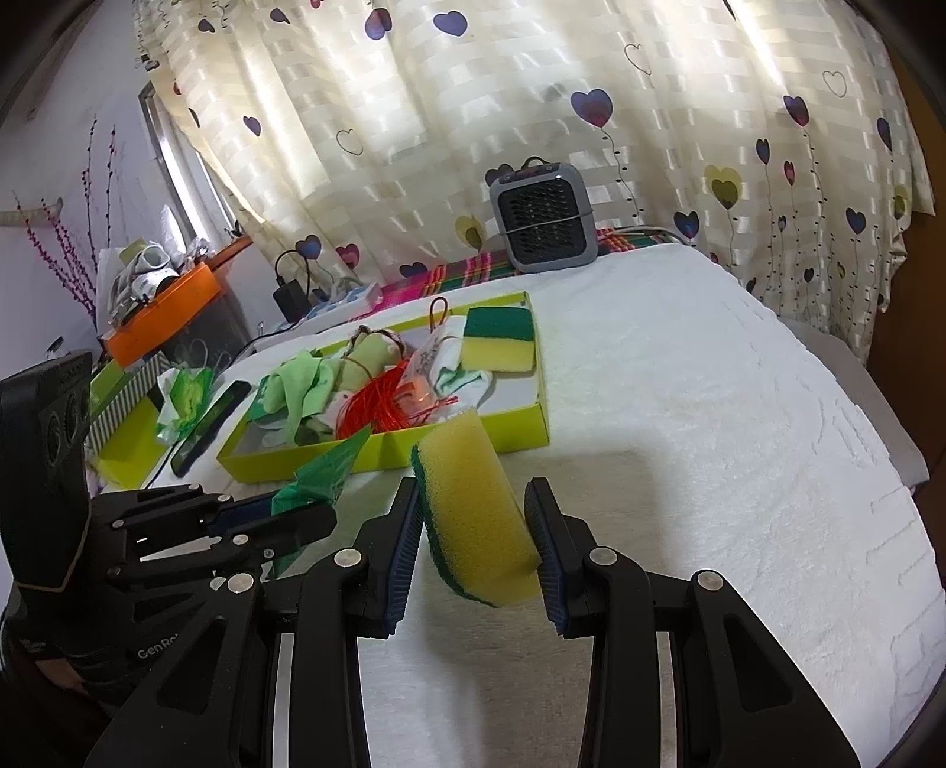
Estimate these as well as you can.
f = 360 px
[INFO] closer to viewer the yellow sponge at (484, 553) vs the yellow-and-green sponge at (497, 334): The yellow sponge
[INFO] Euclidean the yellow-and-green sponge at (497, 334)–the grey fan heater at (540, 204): 241 mm
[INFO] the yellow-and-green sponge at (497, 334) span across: 47 mm
